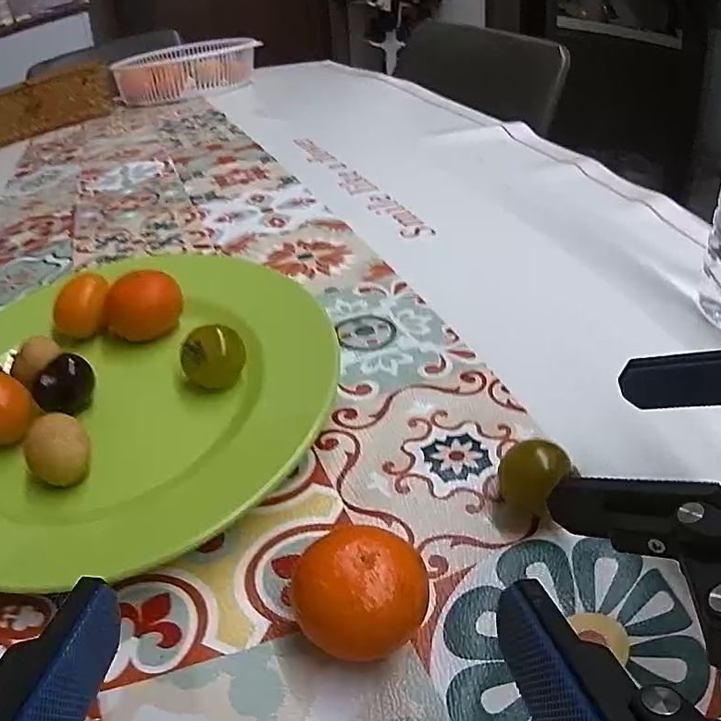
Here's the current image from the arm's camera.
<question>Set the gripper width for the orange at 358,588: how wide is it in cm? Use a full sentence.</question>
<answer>The span of the orange at 358,588 from edge to edge is 3.8 centimetres.</answer>
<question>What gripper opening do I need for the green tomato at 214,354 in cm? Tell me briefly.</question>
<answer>The green tomato at 214,354 has a width of 2.8 centimetres.</answer>
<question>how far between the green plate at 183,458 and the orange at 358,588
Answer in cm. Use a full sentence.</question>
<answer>The direct distance between the green plate at 183,458 and the orange at 358,588 works out to 10.2 centimetres.</answer>
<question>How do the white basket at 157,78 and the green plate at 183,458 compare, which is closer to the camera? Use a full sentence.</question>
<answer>Comparing the white basket at 157,78 with the green plate at 183,458, the nearer to the camera is the green plate.</answer>
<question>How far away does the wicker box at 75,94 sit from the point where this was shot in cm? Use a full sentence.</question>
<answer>Relative to the camera, the wicker box at 75,94 sits at a depth of 75.8 centimetres.</answer>
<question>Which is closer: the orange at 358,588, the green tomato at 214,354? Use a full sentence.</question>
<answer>Between the orange at 358,588 and the green tomato at 214,354, the one closer to the camera is the orange.</answer>
